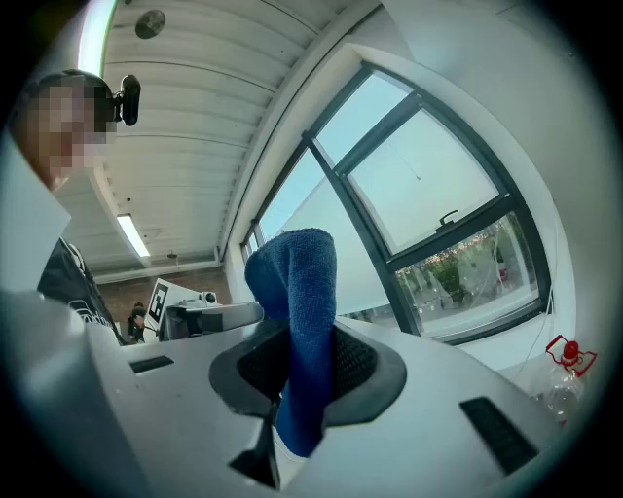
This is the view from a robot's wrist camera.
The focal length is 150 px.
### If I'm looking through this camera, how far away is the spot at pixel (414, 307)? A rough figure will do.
0.91 m.

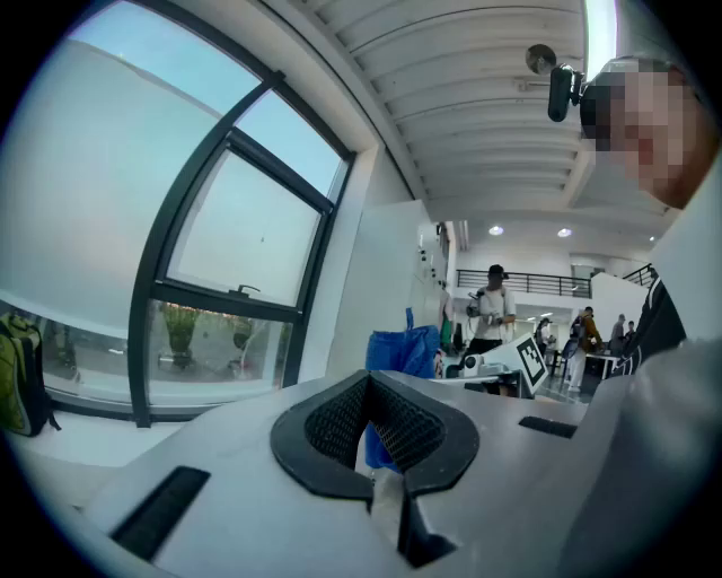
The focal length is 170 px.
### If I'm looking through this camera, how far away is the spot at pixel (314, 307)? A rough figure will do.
1.16 m.

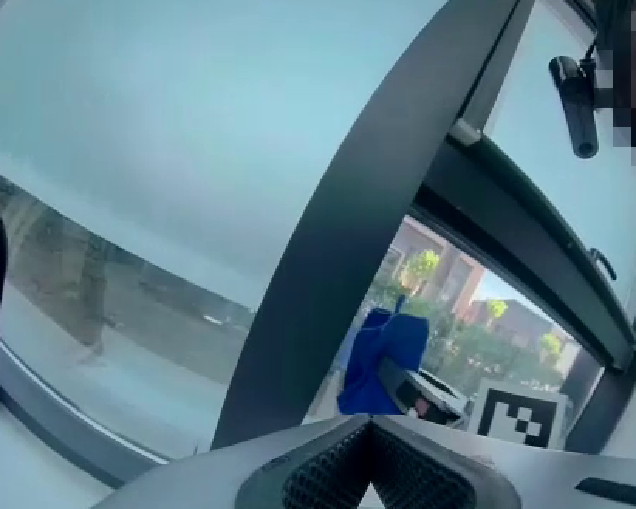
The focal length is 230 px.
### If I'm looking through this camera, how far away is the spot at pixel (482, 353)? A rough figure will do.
0.38 m.

